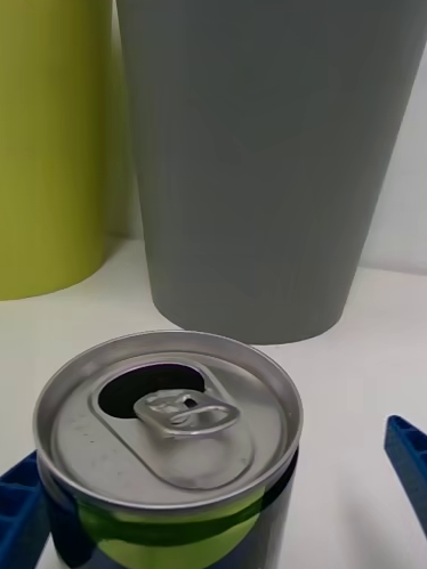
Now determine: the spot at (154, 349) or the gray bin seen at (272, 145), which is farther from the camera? gray bin seen at (272, 145)
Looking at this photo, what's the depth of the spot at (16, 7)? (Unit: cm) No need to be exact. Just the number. 26
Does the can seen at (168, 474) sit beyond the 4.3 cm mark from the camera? yes
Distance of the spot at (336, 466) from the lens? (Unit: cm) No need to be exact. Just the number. 21
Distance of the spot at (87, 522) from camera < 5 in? yes
